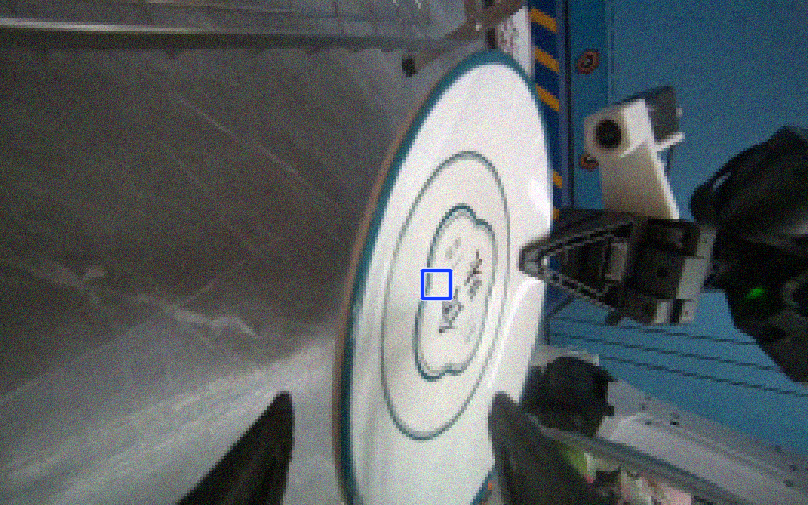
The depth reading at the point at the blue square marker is 0.12m.
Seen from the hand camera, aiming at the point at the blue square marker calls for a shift up.
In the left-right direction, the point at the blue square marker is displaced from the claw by 0.02m to the right.
